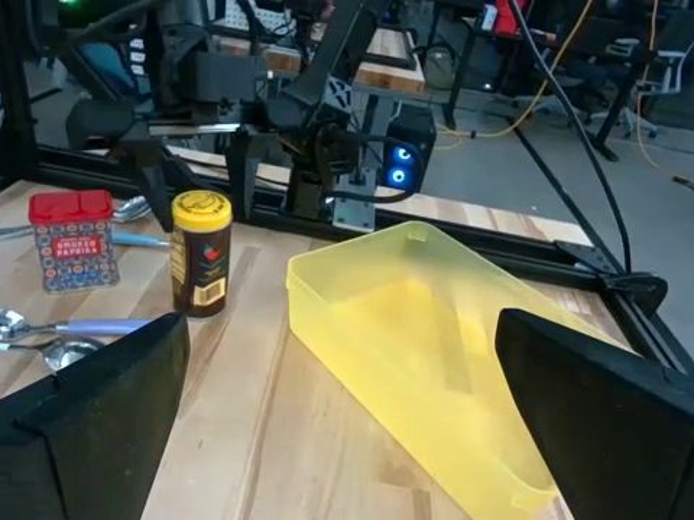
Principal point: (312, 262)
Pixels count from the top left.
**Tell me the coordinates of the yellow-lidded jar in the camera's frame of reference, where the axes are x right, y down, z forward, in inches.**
-3.4, -1.5, 14.6

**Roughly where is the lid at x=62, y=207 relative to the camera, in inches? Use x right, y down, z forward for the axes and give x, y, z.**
-8.2, -1.7, 15.6

